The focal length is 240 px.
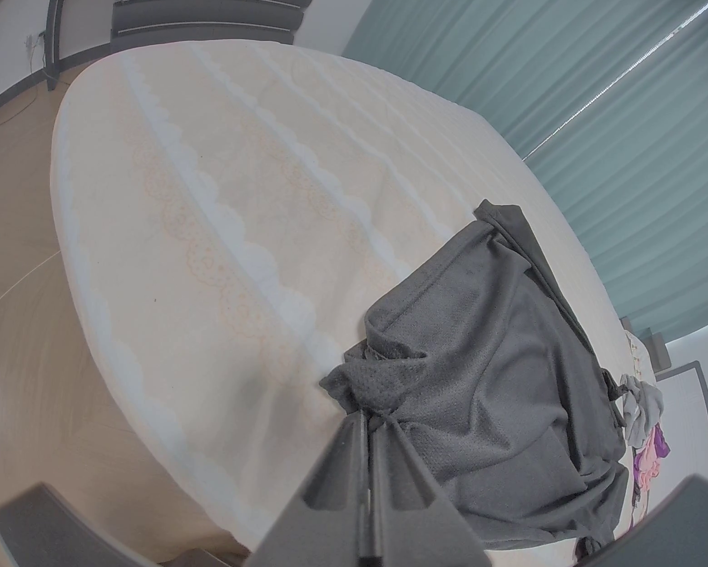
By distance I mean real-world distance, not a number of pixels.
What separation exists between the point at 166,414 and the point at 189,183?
115 millimetres

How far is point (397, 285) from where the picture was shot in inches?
5.64

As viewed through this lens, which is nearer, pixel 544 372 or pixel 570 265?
pixel 544 372

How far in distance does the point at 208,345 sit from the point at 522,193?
2.149ft

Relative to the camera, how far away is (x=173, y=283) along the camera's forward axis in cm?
9.0

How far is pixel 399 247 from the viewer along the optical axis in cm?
16.1

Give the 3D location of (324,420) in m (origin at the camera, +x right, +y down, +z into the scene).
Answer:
(-0.014, 0.060, 0.093)

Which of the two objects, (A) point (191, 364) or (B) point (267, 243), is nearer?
(A) point (191, 364)

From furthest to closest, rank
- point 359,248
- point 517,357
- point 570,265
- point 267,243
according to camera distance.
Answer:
1. point 570,265
2. point 517,357
3. point 359,248
4. point 267,243

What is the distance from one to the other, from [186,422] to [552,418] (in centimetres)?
26.9

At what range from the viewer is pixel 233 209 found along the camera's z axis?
117 millimetres

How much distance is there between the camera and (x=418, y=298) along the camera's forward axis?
5.68 inches

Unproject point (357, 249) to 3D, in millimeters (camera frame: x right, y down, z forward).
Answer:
(2, -20, 143)

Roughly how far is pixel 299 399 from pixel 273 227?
8.8 cm

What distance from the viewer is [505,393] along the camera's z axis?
0.141 m

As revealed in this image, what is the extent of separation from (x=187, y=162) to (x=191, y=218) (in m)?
0.044

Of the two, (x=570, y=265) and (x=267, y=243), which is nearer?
(x=267, y=243)

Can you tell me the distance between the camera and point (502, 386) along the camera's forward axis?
0.467ft

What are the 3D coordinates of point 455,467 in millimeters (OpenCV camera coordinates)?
(53, 97, 96)

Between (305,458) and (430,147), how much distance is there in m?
0.353

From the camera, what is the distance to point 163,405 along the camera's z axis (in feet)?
0.233

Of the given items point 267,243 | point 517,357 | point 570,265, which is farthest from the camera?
point 570,265

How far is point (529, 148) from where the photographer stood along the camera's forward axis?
110.3cm
